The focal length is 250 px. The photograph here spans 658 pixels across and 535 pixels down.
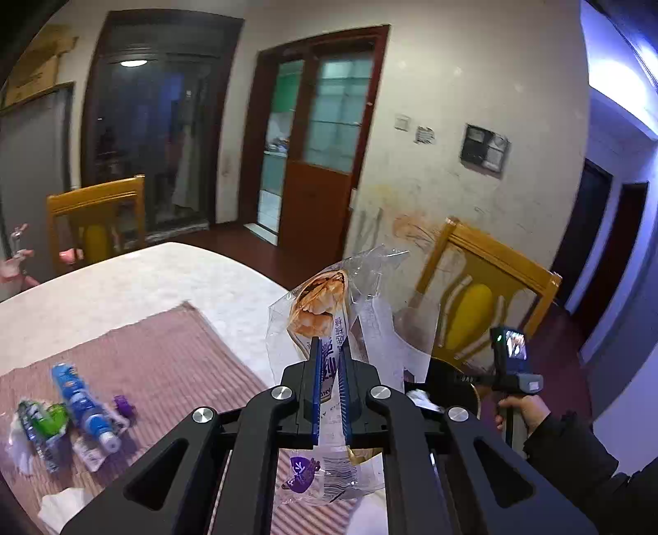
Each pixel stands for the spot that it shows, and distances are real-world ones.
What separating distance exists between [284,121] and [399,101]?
1.520 metres

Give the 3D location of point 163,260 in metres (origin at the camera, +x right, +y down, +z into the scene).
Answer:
(-0.428, -0.047, 0.562)

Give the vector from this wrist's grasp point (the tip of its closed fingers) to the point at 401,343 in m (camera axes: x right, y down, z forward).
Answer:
(0.042, 0.002, 0.006)

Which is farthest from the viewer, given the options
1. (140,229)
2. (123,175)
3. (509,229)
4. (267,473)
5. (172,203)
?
(172,203)

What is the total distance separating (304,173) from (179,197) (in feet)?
5.099

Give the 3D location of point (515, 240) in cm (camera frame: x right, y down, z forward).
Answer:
(103.6, -20.6, 111.4)

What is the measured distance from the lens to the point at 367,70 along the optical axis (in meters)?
1.473

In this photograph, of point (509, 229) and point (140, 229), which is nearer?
point (140, 229)

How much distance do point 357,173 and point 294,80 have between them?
5.021 ft

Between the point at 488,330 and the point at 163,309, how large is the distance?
2.720ft

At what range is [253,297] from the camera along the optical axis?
50.7 cm

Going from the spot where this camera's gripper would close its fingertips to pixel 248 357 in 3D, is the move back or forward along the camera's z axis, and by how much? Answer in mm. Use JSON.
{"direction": "forward", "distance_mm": 239}

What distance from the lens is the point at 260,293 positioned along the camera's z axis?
52.4cm

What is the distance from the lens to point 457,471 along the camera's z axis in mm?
47

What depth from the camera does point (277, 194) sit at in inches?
110.15

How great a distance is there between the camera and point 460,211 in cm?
129.4

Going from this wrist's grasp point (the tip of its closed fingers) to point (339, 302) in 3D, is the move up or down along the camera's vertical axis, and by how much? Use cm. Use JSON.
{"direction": "up", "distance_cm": 2.3}

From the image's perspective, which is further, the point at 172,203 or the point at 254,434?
the point at 172,203

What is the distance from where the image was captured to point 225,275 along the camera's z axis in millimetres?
557

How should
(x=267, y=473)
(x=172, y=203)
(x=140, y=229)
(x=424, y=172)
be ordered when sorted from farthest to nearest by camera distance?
(x=172, y=203), (x=424, y=172), (x=140, y=229), (x=267, y=473)

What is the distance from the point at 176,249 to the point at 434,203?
4.465 ft

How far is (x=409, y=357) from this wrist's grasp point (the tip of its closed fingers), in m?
0.050

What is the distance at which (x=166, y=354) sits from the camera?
330mm

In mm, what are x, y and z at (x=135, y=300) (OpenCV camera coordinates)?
(-398, 46, 412)

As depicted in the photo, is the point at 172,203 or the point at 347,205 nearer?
the point at 347,205

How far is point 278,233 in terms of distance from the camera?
242.7cm

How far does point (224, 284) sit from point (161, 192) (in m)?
2.505
